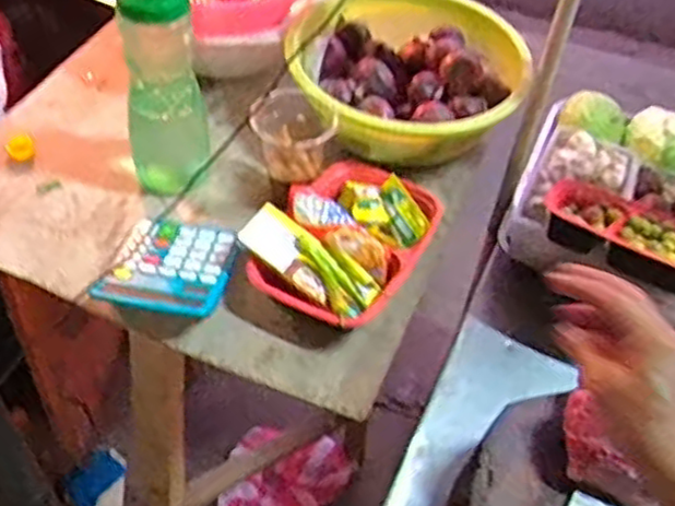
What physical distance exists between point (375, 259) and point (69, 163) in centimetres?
38.7

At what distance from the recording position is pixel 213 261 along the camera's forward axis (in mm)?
798

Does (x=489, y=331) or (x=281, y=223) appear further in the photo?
(x=489, y=331)

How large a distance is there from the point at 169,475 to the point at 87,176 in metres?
0.468

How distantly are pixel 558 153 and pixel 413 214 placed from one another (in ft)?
1.197

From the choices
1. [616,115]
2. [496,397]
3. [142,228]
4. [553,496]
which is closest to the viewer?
[553,496]

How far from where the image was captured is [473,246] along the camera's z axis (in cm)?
173.5

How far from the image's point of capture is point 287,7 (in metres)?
1.022

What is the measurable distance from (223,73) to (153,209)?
0.233 meters

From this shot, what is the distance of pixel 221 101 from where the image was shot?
39.87 inches

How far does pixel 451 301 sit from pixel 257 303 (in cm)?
113.1

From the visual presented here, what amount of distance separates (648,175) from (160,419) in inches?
28.56

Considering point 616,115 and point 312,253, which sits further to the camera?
point 616,115

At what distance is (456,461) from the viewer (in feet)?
2.795

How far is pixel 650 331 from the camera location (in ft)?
1.600

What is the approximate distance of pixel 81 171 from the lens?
0.898 meters

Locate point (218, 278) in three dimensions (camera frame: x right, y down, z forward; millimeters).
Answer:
(-119, 25, 775)

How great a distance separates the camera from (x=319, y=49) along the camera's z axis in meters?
0.931

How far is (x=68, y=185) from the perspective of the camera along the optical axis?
88.5 centimetres

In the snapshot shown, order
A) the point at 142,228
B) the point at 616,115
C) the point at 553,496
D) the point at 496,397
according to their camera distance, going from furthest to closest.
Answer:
1. the point at 616,115
2. the point at 496,397
3. the point at 142,228
4. the point at 553,496

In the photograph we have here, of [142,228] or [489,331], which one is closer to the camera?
[142,228]

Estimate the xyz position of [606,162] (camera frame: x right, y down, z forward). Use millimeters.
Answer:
(377, -127, 1073)

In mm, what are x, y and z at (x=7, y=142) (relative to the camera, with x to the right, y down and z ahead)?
(-395, -132, 918)
